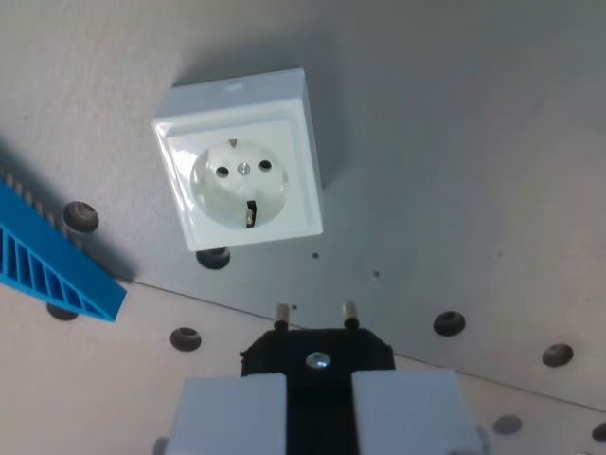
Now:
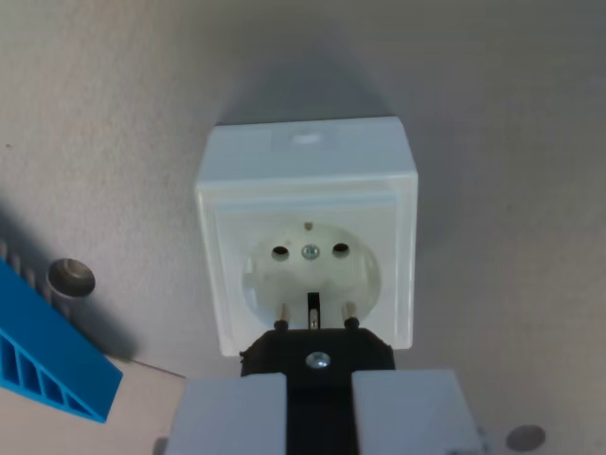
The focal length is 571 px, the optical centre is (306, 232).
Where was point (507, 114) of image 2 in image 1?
[383, 58]
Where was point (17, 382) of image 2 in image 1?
[46, 292]
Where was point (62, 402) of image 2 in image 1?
[80, 306]
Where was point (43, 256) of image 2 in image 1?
[58, 201]
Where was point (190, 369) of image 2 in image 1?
[179, 285]
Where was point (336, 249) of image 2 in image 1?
[262, 166]
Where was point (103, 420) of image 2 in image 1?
[113, 320]
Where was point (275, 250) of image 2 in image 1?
[218, 170]
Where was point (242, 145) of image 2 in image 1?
[188, 95]
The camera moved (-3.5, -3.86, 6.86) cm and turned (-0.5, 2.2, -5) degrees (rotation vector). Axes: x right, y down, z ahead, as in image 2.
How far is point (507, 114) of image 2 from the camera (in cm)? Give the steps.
Same point in image 1: (383, 58)
Lens distortion: small
Without the rotation = (383, 58) rotated by (0.5, -2.2, 5) degrees = (376, 60)
Parallax in x = 376 - 507 = -131 px
Pixels from centre = 376 - 306 = 70 px
Depth = (focal length × move right - pixels from centre × move ahead) / parallax = (571 × (-3.5) - 70 × 6.86) / (-131) = (-1998.5 - 480.2) / (-131) = -2478.7 / (-131) = 18.9 cm
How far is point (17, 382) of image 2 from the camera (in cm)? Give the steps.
Same point in image 1: (46, 292)
Lens distortion: small
Without the rotation = (46, 292) rotated by (0.5, -2.2, 5) degrees = (15, 264)
Parallax in y = 264 - 382 = -118 px
Pixels from centre = 264 - 232 = 32 px
Depth = (focal length × move down - pixels from centre × move ahead) / parallax = (571 × (-3.86) - 32 × 6.86) / (-118) = (-2204.06 - 219.52) / (-118) = -2423.58 / (-118) = 20.5 cm
